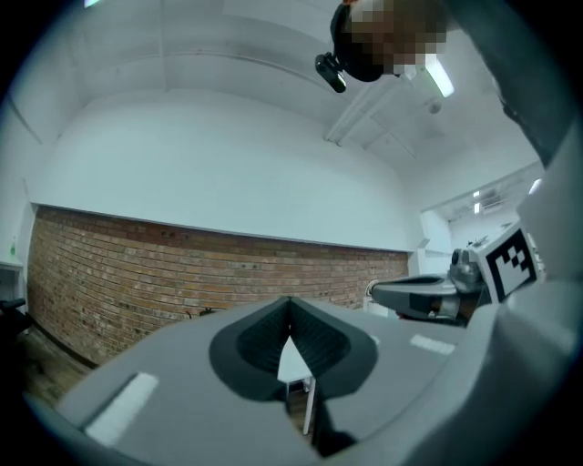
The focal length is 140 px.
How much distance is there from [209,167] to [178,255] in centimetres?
66.1

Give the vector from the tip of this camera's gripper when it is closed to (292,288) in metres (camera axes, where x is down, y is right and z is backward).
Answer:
(0.385, 0.006, -0.941)

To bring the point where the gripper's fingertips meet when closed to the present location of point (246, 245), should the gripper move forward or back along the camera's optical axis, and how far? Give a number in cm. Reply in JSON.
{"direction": "forward", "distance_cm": 88.9}

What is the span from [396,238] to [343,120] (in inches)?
62.00

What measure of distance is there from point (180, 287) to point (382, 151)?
3.004 m

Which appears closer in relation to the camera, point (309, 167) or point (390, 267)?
point (309, 167)

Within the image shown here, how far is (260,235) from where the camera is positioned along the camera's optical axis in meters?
0.926

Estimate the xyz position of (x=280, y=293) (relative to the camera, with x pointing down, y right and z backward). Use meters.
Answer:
(0.465, -0.084, -1.006)

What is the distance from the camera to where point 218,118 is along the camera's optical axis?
0.971 metres

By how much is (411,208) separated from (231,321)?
282.5cm

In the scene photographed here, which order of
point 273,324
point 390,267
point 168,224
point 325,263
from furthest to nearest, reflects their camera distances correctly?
point 390,267 → point 325,263 → point 168,224 → point 273,324

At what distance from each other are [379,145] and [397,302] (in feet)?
8.214

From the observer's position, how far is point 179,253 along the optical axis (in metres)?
0.805

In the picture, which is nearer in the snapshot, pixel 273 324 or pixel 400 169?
pixel 273 324

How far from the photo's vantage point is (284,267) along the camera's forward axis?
106.7cm

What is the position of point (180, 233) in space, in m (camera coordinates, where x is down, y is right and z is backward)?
(0.003, -0.788, -0.834)

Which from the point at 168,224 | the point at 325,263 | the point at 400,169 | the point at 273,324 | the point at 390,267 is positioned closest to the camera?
the point at 273,324

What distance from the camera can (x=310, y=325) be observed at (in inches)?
3.14

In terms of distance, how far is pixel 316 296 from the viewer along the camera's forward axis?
110.5cm

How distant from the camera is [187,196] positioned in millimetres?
775

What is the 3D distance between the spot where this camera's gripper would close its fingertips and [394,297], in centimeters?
10.5

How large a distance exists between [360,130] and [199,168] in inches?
79.72

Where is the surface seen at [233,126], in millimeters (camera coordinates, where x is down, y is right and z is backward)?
(-975, -521, -1016)

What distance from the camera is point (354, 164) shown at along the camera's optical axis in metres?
1.541

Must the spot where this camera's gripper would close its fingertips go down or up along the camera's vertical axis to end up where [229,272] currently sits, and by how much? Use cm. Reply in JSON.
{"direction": "down", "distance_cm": 22.8}

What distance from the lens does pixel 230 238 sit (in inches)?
37.97
